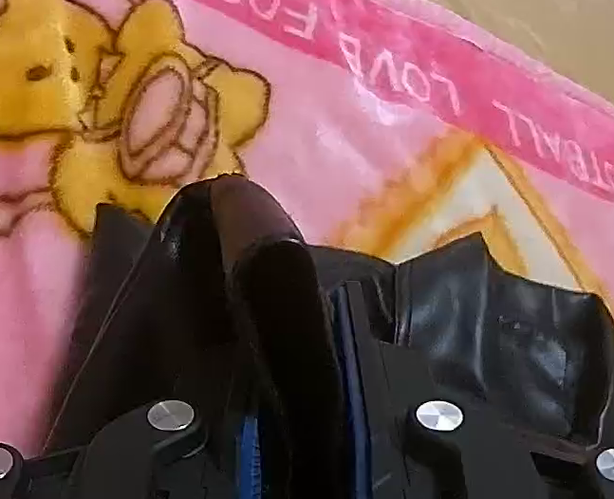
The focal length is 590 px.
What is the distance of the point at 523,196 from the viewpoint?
1.475ft

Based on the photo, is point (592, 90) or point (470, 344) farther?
point (592, 90)

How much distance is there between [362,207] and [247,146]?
8.0cm

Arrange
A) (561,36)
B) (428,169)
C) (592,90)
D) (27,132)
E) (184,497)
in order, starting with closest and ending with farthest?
(184,497), (27,132), (428,169), (592,90), (561,36)

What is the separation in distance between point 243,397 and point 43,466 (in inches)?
1.29

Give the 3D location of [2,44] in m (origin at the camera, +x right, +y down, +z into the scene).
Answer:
(-0.177, -0.113, 0.290)

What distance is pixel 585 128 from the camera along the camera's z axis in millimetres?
582

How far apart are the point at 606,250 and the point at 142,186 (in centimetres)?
38.8

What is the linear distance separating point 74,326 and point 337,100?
257 mm

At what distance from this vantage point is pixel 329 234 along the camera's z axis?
332 millimetres

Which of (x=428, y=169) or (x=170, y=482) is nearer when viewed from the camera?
(x=170, y=482)

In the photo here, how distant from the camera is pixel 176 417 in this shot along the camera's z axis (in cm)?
8.3

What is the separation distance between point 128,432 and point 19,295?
176 millimetres

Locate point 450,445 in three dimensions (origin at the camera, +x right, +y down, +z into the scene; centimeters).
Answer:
(2.0, 2.8, 7.6)

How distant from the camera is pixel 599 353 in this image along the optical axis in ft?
1.114

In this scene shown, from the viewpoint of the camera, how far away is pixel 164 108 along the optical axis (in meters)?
0.314

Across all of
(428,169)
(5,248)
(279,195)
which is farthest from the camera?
(428,169)

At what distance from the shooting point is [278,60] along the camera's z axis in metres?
0.403

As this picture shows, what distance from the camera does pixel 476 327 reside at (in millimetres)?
297

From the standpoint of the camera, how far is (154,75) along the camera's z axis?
32.3cm

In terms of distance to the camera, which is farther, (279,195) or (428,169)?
(428,169)

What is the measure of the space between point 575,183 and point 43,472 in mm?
527

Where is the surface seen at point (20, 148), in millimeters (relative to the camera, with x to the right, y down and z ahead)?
(-141, -46, 260)
